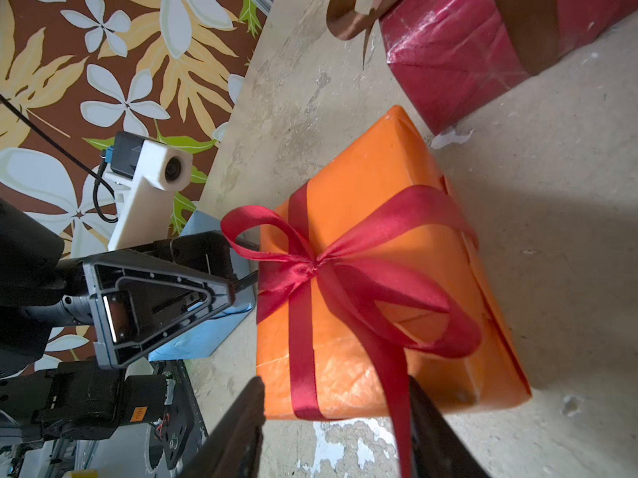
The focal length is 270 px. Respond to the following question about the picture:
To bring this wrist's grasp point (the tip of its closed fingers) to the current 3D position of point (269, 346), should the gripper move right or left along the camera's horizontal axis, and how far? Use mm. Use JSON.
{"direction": "left", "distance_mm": 32}

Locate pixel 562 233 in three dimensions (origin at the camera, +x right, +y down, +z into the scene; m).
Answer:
(0.130, -0.003, 0.138)

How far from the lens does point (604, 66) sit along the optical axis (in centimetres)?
14.3

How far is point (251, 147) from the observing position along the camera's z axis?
0.489 metres

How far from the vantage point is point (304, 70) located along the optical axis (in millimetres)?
413

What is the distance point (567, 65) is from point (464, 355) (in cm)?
18.3

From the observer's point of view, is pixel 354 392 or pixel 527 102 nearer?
pixel 354 392

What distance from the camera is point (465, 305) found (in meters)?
0.092

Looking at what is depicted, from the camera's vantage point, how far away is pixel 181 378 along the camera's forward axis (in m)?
0.439

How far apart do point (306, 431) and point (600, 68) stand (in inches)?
12.12

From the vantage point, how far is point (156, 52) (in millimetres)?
583

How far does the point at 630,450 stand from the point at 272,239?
0.626 ft

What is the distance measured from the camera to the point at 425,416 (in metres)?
0.072

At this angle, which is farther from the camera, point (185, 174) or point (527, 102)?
point (185, 174)

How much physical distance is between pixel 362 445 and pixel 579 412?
130 millimetres

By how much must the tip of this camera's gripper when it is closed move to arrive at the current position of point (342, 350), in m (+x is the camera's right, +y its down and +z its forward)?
(0.006, -0.006, 0.019)

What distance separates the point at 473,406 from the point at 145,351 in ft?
0.587

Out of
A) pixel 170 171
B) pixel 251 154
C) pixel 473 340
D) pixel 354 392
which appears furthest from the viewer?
pixel 251 154

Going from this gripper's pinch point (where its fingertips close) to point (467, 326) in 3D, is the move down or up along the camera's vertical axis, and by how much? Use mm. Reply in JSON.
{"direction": "up", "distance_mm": 24}

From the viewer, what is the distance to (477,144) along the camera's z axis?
0.185m

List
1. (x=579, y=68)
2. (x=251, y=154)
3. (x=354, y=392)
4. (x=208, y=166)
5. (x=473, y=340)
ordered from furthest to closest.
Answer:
(x=208, y=166) > (x=251, y=154) > (x=579, y=68) > (x=354, y=392) > (x=473, y=340)

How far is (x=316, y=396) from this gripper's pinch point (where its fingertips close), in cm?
2.8

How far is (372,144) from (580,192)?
0.373ft

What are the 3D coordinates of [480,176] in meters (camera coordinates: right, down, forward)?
(0.110, -0.040, 0.178)

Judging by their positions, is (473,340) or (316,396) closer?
(473,340)

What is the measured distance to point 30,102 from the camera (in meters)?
0.494

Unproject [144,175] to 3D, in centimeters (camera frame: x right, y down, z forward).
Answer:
(-13.1, -4.5, 20.7)
